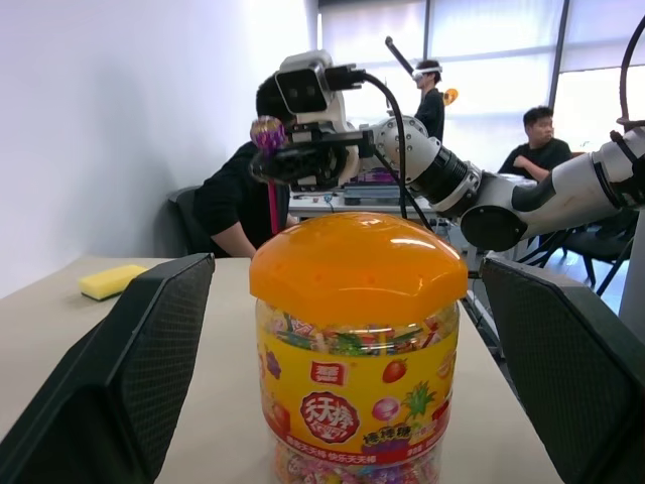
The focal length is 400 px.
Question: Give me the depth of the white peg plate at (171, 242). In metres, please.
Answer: Not found.

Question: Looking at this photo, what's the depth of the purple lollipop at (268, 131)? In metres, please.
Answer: 0.309 m.

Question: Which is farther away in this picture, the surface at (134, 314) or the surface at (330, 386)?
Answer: The surface at (330, 386).

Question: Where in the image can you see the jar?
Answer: (356, 372)

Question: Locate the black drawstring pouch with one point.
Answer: No black drawstring pouch visible.

